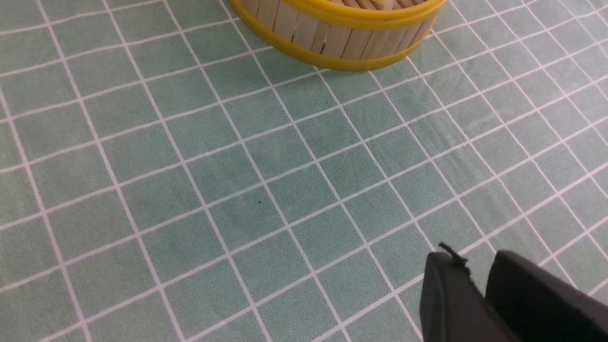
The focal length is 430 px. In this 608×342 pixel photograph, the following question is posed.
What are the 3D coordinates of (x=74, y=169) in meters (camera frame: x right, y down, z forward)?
(-0.166, -0.005, 0.308)

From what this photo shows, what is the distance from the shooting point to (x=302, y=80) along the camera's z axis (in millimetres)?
388

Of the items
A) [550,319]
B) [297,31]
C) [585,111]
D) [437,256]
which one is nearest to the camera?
[550,319]

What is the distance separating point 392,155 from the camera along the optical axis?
0.37 m

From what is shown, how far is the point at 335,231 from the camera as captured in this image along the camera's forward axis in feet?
1.08

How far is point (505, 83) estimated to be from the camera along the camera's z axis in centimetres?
44.3

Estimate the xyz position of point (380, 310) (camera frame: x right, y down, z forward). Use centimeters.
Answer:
(5.3, 9.7, 31.1)

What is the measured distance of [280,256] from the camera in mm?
312

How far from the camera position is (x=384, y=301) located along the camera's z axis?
31.5cm

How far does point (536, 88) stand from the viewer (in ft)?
1.47

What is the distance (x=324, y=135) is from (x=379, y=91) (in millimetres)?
76

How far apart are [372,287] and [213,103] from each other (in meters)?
0.20

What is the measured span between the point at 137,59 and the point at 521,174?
353 millimetres

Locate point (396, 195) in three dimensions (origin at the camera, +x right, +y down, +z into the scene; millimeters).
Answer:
(75, 16, 356)

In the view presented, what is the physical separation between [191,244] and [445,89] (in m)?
0.28

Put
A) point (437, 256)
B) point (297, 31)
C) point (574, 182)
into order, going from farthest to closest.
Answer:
point (574, 182) > point (297, 31) > point (437, 256)

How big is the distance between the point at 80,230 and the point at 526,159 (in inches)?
14.93

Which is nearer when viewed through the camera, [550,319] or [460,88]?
[550,319]

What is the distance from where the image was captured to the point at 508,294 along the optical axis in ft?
0.34

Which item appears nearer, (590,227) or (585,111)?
(590,227)

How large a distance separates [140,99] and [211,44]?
3.27 inches

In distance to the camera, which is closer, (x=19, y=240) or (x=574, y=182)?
(x=19, y=240)

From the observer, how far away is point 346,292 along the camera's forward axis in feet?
1.02
